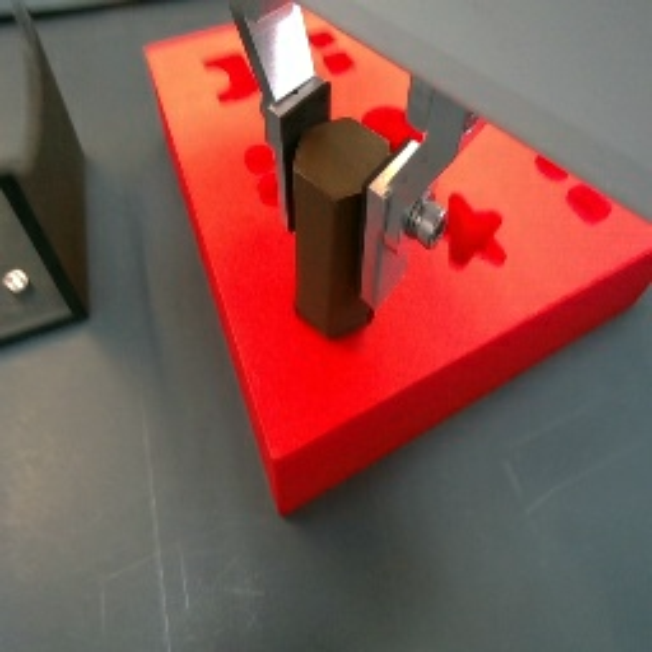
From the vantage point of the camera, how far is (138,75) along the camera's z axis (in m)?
0.328

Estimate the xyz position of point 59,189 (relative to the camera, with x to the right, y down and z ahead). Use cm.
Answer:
(-13.7, -5.4, 20.9)

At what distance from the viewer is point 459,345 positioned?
0.162 metres

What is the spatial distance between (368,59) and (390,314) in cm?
16.9

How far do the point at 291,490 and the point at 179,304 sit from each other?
4.31 inches

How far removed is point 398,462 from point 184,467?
0.098 metres

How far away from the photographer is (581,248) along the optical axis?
7.50 inches

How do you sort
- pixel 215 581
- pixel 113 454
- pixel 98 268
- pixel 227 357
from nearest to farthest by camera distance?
1. pixel 215 581
2. pixel 113 454
3. pixel 227 357
4. pixel 98 268

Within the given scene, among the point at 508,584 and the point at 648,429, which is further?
the point at 648,429

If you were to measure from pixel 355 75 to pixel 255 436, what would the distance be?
188 mm

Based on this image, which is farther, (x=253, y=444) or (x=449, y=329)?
(x=253, y=444)

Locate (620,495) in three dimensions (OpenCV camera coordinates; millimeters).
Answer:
(140, 59, 182)

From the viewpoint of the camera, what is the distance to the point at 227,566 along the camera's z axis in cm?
16.2

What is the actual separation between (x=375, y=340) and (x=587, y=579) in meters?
0.118

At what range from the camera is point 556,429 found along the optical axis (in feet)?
0.644

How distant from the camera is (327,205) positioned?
11.8 cm

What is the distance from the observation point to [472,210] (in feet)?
0.650

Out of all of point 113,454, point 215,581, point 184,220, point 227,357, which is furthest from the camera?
point 184,220

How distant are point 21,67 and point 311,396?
352 millimetres

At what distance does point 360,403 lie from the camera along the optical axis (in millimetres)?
146

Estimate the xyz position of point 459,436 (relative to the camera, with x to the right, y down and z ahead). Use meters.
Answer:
(0.069, 0.041, 0.193)

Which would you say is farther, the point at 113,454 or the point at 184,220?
the point at 184,220

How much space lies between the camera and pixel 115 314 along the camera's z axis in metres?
0.217
